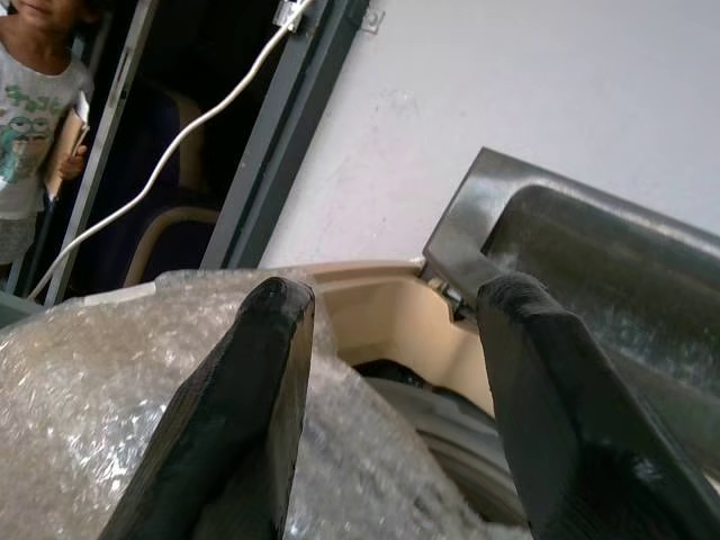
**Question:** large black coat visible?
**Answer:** nope

